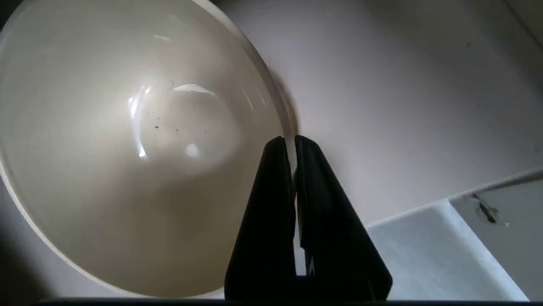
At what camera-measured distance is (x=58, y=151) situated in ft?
0.564

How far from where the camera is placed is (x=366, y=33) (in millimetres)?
227

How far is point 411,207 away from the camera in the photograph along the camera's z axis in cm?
18.4

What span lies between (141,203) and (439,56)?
233mm

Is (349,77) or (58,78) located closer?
(58,78)

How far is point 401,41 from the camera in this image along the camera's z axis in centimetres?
21.3

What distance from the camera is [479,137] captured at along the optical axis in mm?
176

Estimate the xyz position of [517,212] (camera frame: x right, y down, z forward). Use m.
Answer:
(0.242, 0.059, 0.270)

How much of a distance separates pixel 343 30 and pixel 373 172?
125 millimetres

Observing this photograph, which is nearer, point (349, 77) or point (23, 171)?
point (23, 171)

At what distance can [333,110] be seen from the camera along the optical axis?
223mm

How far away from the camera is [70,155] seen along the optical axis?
175mm

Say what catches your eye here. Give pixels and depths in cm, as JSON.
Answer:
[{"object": "bowl", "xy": [127, 127], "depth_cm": 18.8}]

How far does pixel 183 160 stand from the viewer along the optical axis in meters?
0.190

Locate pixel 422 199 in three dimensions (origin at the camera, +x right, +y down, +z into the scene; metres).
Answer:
(0.100, 0.031, 0.182)

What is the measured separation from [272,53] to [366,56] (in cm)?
8.2
